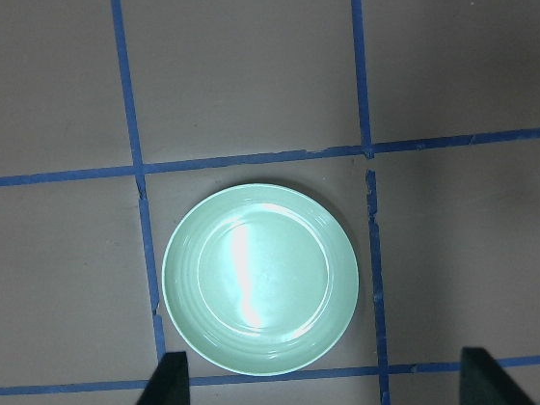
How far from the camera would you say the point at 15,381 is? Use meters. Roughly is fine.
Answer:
Approximately 0.52 m.
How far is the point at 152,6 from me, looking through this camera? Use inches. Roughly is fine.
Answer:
I'd say 18 in.
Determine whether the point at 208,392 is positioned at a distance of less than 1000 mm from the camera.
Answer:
yes
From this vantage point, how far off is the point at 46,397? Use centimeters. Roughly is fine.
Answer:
About 52 cm.
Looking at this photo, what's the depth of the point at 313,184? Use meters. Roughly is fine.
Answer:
0.46 m, roughly.
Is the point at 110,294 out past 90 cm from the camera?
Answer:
no
